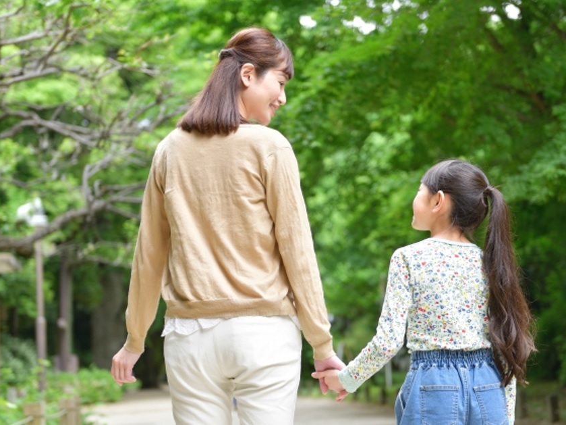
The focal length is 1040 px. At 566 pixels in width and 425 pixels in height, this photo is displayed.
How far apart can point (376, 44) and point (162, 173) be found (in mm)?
9060

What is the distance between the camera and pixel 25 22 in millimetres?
12058

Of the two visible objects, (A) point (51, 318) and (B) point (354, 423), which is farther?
(A) point (51, 318)

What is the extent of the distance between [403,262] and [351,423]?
630 inches

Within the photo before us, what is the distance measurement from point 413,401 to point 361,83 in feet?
31.9

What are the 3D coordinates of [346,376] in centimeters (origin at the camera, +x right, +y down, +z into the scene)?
(21, 55, 351)

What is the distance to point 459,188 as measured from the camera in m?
3.73

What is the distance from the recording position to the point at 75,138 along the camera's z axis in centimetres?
1183

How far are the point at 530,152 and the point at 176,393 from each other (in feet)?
31.3

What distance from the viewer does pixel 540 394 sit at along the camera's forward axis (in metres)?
20.2

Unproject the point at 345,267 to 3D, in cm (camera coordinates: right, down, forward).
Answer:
(174, 153, 2884)

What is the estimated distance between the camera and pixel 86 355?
1619 inches

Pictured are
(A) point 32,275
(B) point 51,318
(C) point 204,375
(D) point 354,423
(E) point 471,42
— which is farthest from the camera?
(B) point 51,318

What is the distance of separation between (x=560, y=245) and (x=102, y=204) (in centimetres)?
787

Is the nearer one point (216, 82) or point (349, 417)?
point (216, 82)

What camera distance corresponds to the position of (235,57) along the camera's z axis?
134 inches

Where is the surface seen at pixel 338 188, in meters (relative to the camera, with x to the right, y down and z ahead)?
(1.11, -0.49, 20.86)

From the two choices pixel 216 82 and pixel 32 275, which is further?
pixel 32 275

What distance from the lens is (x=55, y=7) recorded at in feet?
29.3

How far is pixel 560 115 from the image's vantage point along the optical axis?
10.9 metres

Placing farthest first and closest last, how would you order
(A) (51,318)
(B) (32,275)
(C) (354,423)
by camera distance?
(A) (51,318)
(B) (32,275)
(C) (354,423)

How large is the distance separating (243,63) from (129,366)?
1084 mm

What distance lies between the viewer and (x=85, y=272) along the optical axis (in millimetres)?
33731
